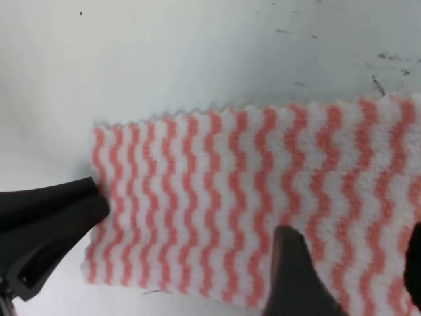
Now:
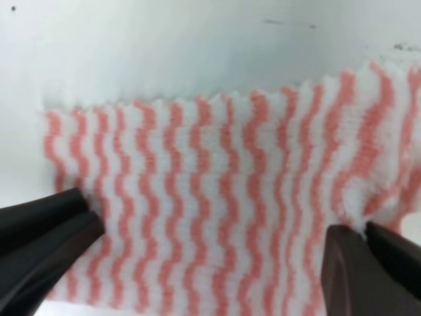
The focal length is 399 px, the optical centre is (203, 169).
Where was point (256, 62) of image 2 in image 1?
[267, 64]
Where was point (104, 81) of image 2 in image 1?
[145, 76]
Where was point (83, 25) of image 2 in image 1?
[133, 29]
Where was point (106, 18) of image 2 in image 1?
[151, 24]
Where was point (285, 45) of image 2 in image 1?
[291, 51]
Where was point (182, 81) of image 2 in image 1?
[207, 79]
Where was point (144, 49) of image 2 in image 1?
[179, 50]
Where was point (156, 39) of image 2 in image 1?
[189, 43]
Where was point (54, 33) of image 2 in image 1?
[110, 35]
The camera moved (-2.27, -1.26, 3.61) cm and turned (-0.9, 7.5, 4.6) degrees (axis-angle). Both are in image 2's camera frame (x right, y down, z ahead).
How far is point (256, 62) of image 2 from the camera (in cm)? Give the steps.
Match in image 1: (267, 64)
Lens distortion: small
With the camera's turn undone = (267, 64) rotated by (0.9, -7.5, -4.6) degrees = (206, 56)
Parallax in x = 206 − 256 = -50 px
Pixels from centre = 206 − 203 = 3 px
Depth = (focal length × move right − pixels from centre × move ahead) / parallax = (399 × (-2.27) − 3 × 3.61) / (-50) = (-905.73 − 10.83) / (-50) = -916.56 / (-50) = 18.3 cm
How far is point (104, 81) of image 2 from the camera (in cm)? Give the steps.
Match in image 1: (145, 76)
Lens distortion: small
With the camera's turn undone = (145, 76) rotated by (0.9, -7.5, -4.6) degrees = (82, 74)
Parallax in x = 82 − 104 = -22 px
Pixels from centre = 82 − 203 = -121 px
Depth = (focal length × move right − pixels from centre × move ahead) / parallax = (399 × (-2.27) − (-121) × 3.61) / (-22) = (-905.73 − (-436.81)) / (-22) = -468.92 / (-22) = 21.3 cm
